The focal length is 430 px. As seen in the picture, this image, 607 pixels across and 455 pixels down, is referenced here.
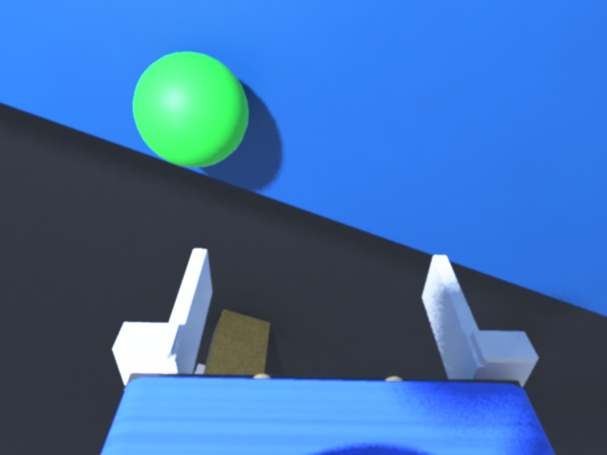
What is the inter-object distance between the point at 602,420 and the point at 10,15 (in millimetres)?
2621

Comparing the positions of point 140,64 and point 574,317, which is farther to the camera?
point 574,317

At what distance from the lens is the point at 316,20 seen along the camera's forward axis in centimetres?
28.0

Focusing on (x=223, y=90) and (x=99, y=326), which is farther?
(x=99, y=326)

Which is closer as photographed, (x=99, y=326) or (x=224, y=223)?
(x=224, y=223)

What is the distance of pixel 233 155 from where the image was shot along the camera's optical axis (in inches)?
13.26

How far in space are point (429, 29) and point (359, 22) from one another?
4.6 cm

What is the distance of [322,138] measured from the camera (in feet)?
1.071

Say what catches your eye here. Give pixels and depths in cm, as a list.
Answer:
- ball (190, 109): 24.5 cm

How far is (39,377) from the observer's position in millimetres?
1979

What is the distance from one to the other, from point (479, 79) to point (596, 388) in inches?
85.00

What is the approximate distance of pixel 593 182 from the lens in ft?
1.119

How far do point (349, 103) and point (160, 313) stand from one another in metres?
1.587

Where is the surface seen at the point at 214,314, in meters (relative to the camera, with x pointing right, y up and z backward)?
(-0.355, -0.345, -1.705)

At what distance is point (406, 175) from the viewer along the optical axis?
34.2 cm

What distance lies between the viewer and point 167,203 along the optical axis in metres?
1.411

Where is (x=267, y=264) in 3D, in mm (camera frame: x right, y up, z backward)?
(-132, -133, -1549)

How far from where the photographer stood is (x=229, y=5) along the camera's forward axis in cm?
27.6
